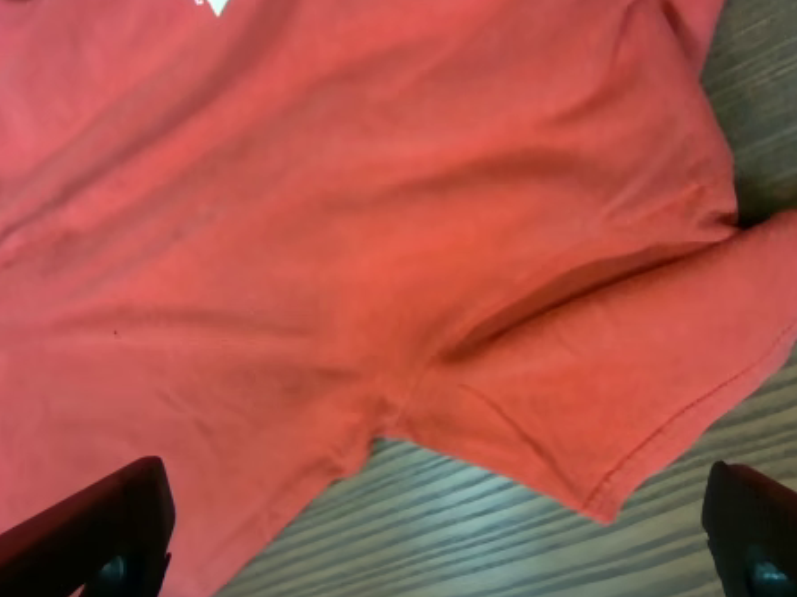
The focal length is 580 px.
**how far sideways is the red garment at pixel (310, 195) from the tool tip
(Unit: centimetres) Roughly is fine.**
6 centimeters to the left

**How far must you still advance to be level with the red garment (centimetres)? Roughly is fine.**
16 centimeters

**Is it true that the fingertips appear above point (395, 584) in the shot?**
yes

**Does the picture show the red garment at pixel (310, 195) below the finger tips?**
no

